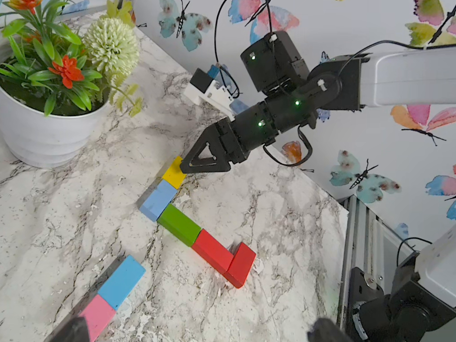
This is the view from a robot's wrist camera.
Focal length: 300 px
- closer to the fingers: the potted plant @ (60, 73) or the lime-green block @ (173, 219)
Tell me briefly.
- The potted plant is closer.
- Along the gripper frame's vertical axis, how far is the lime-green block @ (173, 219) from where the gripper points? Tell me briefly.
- It's 18.3 cm down.
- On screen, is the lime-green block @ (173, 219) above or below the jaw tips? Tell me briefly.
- The lime-green block @ (173, 219) appears above the jaw tips in the picture.
